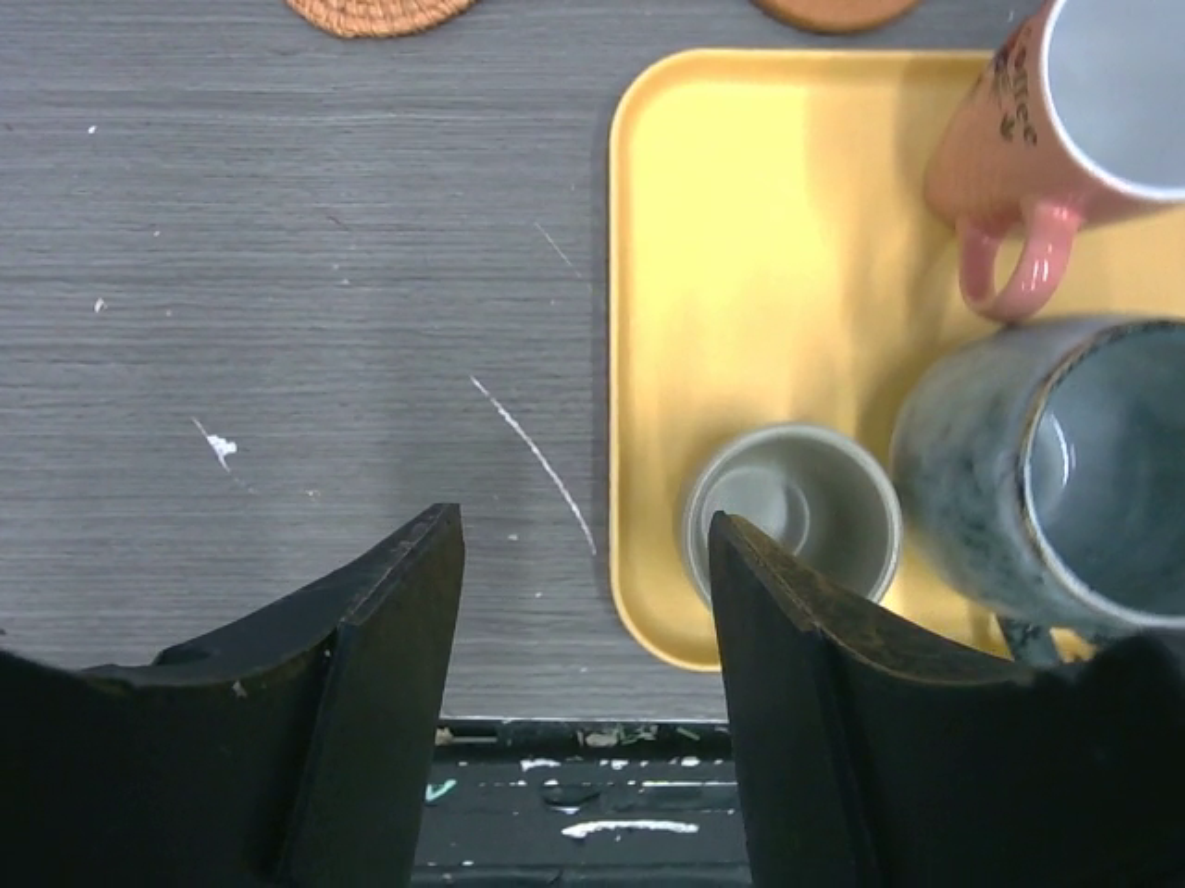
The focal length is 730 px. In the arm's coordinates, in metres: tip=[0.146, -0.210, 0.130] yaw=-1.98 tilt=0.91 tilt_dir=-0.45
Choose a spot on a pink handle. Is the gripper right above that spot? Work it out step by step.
Pink handle: at (1050, 226)
Going straight down, the gripper lands at: (567, 502)
Offset right in the image ≈ 0.132 m
Offset up in the image ≈ 0.080 m
Image right, in the arm's axes = (cos(yaw), sin(yaw)) = (cos(-1.98), sin(-1.98)) = (-0.398, -0.917)
Image up, in the arm's axes = (-sin(yaw), cos(yaw)) = (0.917, -0.398)
Move = offset right * image right + offset up * image up = 0.132 * (-0.398, -0.917) + 0.080 * (0.917, -0.398) = (0.021, -0.153) m
Goal = tip + move = (0.146, -0.210) + (0.021, -0.153) = (0.167, -0.363) m
Distance to move = sqrt(0.021^2 + (-0.153)^2) = 0.154 m
Lined up (within 0.02 m)? 0.154 >= 0.02, so no
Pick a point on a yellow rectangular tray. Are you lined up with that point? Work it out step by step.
Yellow rectangular tray: at (784, 287)
Going straight down, the gripper lands at: (567, 502)
Offset right in the image ≈ 0.079 m
Offset up in the image ≈ 0.079 m
Image right, in the arm's axes = (cos(yaw), sin(yaw)) = (cos(-1.98), sin(-1.98)) = (-0.398, -0.917)
Image up, in the arm's axes = (-sin(yaw), cos(yaw)) = (0.917, -0.398)
Move = offset right * image right + offset up * image up = 0.079 * (-0.398, -0.917) + 0.079 * (0.917, -0.398) = (0.041, -0.104) m
Goal = tip + move = (0.146, -0.210) + (0.041, -0.104) = (0.187, -0.314) m
Distance to move = sqrt(0.041^2 + (-0.104)^2) = 0.112 m
Lined up (within 0.02 m)? 0.112 >= 0.02, so no
